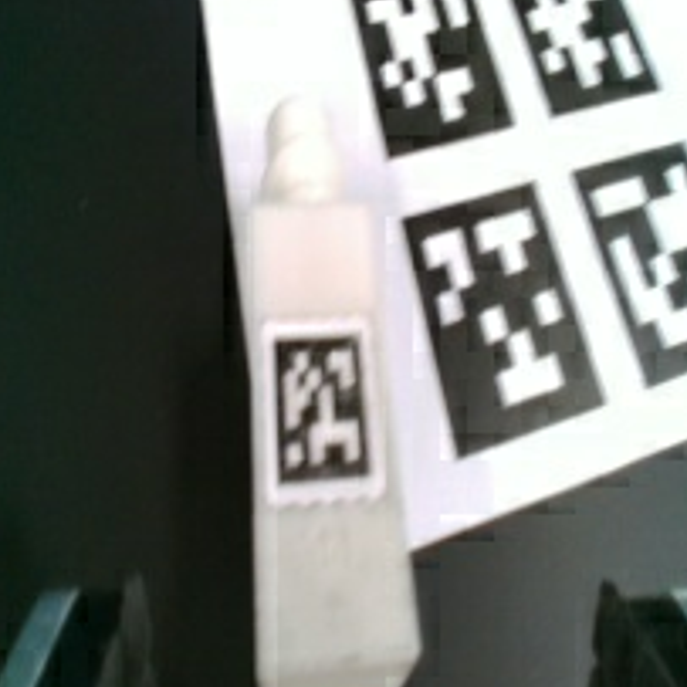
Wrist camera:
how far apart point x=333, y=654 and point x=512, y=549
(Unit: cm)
Somewhere around 6.5 centimetres.

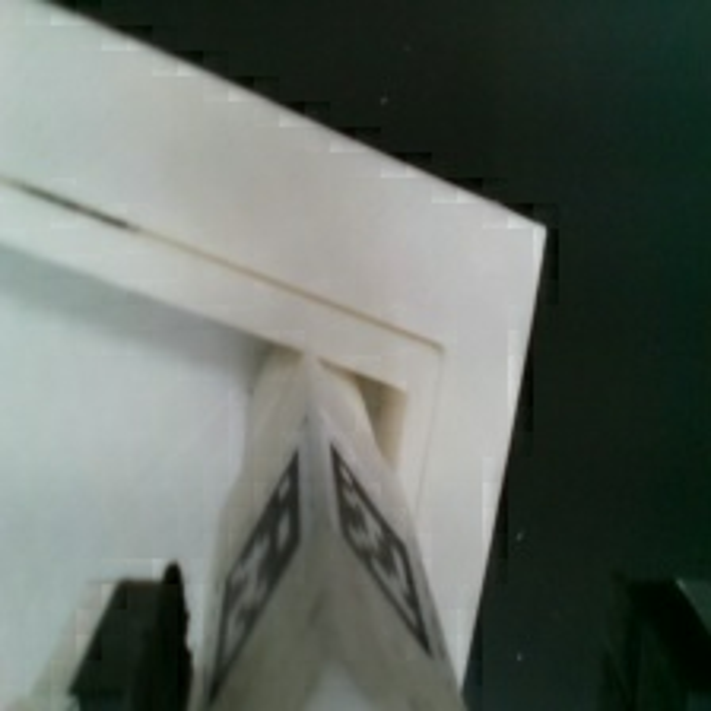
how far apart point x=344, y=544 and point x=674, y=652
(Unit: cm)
Somewhere around 4.8 centimetres.

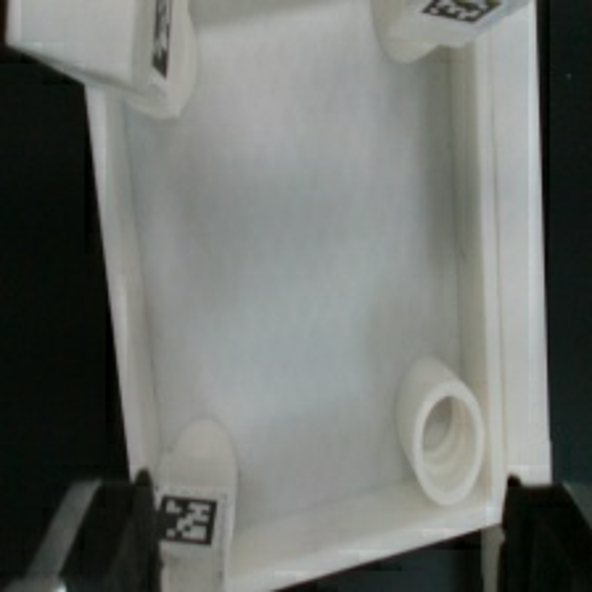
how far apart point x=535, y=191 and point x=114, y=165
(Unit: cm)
Somewhere around 18.2 centimetres.

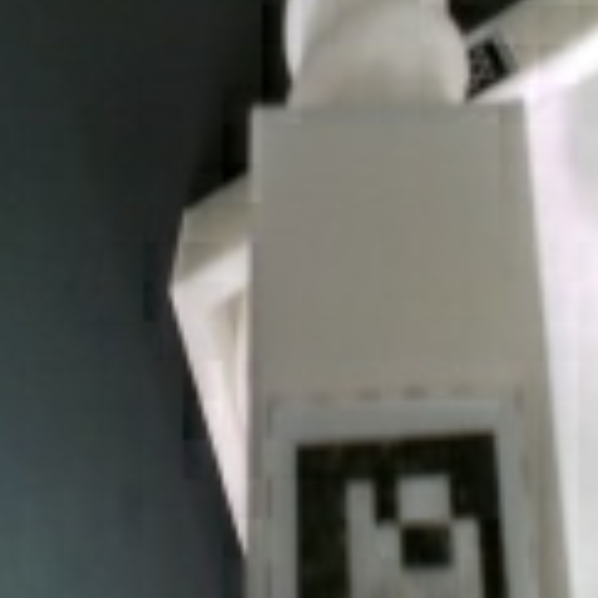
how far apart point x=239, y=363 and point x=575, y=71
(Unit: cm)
Somewhere around 9.8 centimetres.

